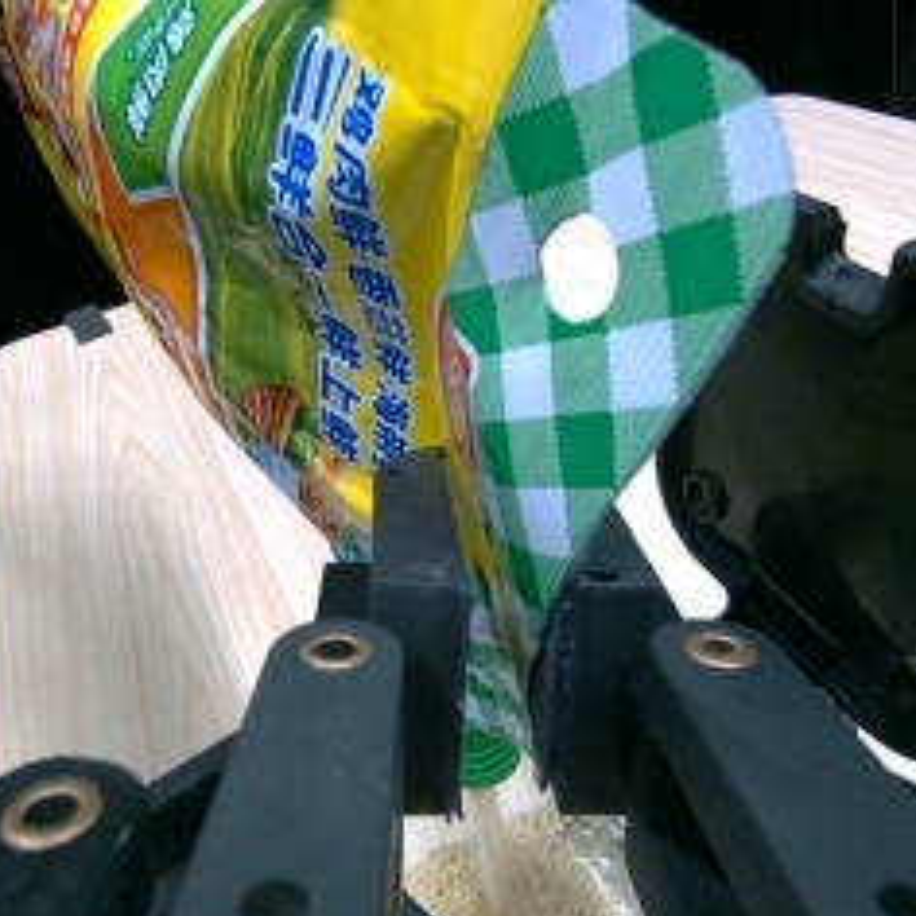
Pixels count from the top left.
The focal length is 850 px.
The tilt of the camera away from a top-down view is 52°.
